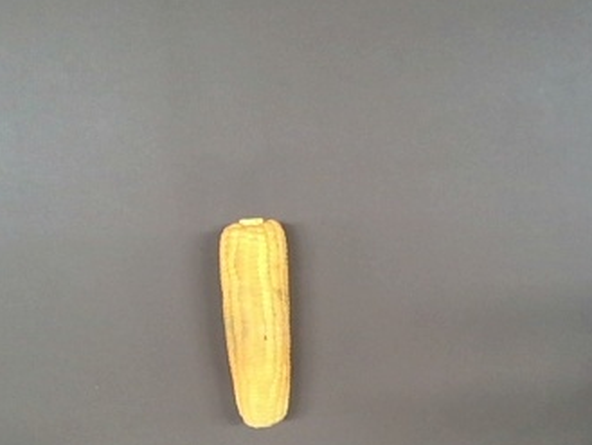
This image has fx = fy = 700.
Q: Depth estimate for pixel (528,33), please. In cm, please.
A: Depth: 54 centimeters.
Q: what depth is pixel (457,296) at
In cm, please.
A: Depth: 55 centimeters.
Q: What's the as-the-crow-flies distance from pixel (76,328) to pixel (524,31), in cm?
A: Around 41 centimeters.
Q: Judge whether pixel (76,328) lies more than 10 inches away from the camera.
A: Yes.
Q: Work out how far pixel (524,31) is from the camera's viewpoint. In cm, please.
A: Depth: 54 centimeters.
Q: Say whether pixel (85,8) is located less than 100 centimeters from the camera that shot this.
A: Yes.
